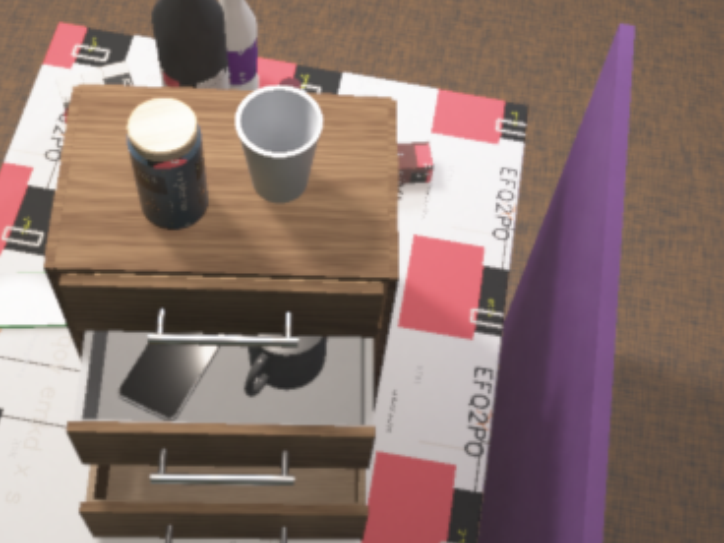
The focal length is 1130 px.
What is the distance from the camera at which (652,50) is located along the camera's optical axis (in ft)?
8.65

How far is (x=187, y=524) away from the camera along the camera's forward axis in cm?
125.3

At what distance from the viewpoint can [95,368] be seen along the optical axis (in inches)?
48.17

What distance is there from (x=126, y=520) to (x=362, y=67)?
1533mm

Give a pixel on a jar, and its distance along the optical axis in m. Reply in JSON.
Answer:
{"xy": [168, 164], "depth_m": 0.994}

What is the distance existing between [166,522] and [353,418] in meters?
0.23

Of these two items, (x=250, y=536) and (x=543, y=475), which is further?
(x=543, y=475)

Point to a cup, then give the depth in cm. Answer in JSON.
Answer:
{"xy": [280, 132], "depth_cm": 110.8}

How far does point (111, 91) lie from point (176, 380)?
0.32m

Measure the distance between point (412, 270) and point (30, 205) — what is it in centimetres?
51.2

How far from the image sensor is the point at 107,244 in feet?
3.56

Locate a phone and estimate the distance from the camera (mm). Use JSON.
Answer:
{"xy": [14, 301], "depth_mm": 1436}

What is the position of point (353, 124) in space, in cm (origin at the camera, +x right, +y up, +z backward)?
(-0.9, 15.2, -116.7)

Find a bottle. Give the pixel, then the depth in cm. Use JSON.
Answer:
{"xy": [189, 34], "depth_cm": 135.3}

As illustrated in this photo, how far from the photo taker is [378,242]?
1104 millimetres

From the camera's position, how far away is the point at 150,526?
1.26m

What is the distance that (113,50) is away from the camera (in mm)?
1638

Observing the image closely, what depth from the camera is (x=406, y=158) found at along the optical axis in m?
1.53

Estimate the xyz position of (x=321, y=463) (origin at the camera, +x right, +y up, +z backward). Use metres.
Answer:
(-0.043, -0.205, -1.219)
